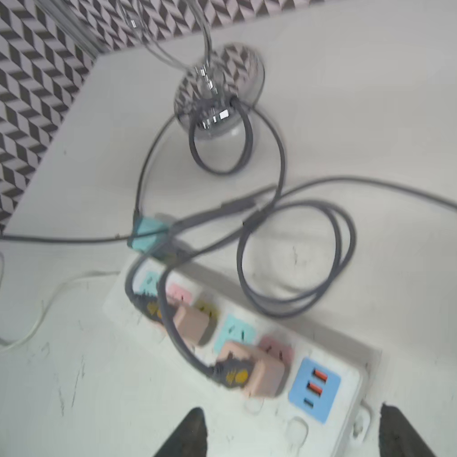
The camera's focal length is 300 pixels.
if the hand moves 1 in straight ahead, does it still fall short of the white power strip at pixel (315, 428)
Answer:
Yes.
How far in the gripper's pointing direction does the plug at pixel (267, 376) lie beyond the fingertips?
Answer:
94 mm.
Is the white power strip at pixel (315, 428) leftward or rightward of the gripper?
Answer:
Right.
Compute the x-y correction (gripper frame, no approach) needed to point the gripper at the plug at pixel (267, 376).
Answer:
Left 5 mm and down 86 mm.
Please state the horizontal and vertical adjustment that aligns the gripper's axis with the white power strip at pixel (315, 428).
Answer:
Right 29 mm and down 117 mm.
